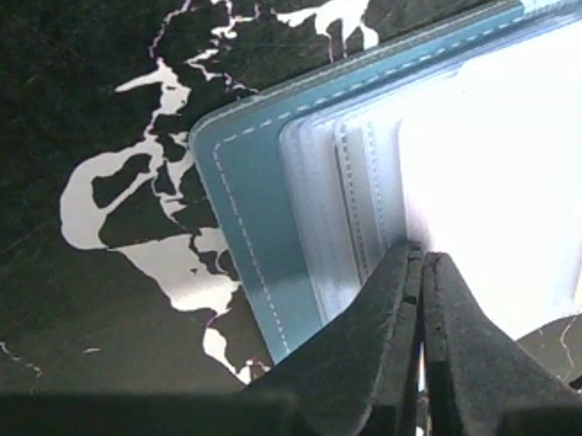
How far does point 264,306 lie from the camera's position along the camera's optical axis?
0.15 metres

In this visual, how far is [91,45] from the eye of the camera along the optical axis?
100mm

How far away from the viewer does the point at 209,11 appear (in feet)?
0.34

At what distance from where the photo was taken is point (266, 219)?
135 mm

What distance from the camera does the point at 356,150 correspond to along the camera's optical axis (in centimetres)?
13.0

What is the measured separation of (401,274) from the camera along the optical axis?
124 millimetres

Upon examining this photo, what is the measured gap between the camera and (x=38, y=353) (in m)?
0.14

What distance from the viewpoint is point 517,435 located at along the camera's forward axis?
1.28 inches

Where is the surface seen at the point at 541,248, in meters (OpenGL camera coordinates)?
(0.056, -0.007, -0.167)

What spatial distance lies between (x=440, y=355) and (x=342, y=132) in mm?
47

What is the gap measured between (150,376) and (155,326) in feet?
0.06

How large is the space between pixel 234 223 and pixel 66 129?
0.04 meters

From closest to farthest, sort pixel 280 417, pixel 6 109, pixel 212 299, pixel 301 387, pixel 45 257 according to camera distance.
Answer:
pixel 280 417, pixel 301 387, pixel 6 109, pixel 45 257, pixel 212 299

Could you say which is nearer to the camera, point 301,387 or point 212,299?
point 301,387

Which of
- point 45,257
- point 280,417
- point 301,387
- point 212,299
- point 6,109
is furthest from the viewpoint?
point 212,299

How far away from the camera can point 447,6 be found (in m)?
0.12

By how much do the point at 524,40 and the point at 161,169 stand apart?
6.3cm

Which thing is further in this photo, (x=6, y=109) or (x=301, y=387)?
(x=6, y=109)

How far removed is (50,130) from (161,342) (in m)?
0.06

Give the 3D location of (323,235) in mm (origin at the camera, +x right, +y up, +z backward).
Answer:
(6, -3, -142)

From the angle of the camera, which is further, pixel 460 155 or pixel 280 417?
pixel 460 155

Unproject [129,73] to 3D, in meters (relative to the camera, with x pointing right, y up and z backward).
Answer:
(-0.021, 0.019, -0.105)
